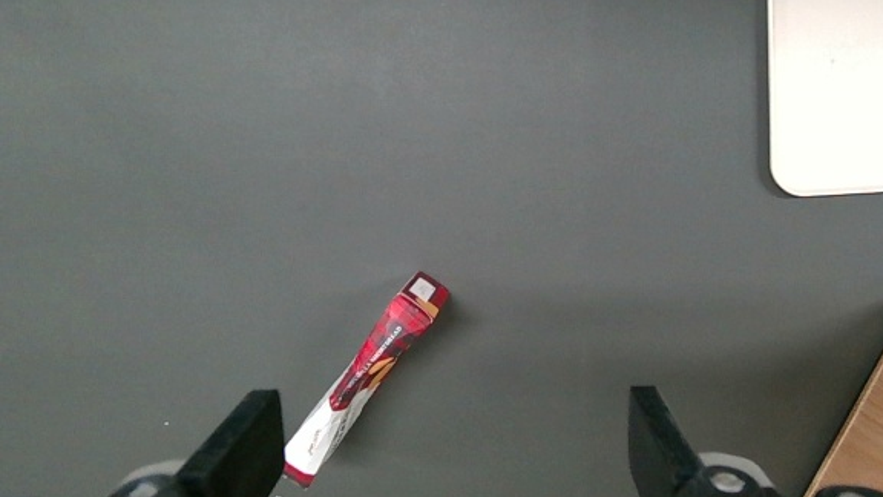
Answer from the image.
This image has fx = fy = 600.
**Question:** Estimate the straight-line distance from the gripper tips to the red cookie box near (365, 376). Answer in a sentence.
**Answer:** Distance from the claw tips to the red cookie box near (365, 376) is estimated at 16.0 in.

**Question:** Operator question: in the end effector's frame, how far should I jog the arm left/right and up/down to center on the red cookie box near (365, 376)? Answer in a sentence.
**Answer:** Aligning the claw with the red cookie box near (365, 376) in the gripper's own frame takes 4.1 in left and 6.6 in down.

